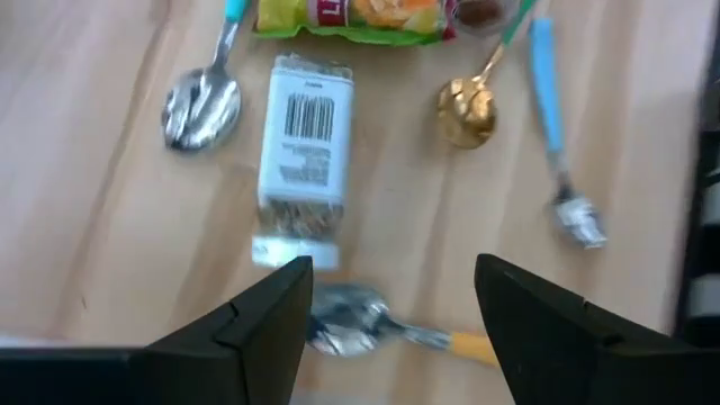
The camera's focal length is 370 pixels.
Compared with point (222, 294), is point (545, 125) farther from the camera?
Yes
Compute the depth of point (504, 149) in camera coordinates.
24.3 centimeters
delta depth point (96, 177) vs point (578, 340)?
13.3 centimeters
